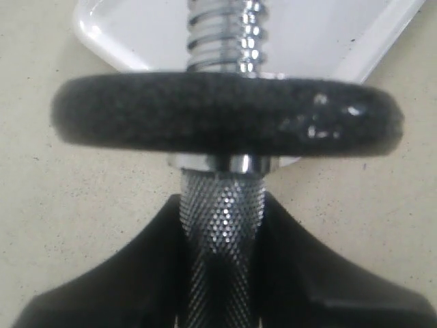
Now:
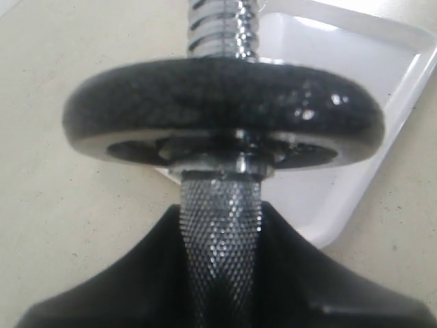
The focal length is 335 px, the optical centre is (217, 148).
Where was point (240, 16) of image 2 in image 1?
moved
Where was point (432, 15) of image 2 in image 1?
out of view
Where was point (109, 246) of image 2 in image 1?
[71, 158]
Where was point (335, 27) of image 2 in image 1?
out of view
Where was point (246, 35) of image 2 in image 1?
moved
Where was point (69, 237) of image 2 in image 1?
[29, 147]
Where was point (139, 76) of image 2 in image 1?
on the gripper
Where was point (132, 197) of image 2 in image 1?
hidden
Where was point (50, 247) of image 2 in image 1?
[10, 157]
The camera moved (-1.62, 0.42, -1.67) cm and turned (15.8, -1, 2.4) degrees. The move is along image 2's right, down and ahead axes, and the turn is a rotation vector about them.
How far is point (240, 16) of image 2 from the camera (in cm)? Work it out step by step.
Same point in image 1: it moved, so can't triangulate
Depth ≈ 8.8 cm
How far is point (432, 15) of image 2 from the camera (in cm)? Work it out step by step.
Same point in image 1: out of view, so can't triangulate
Depth ≈ 32.9 cm
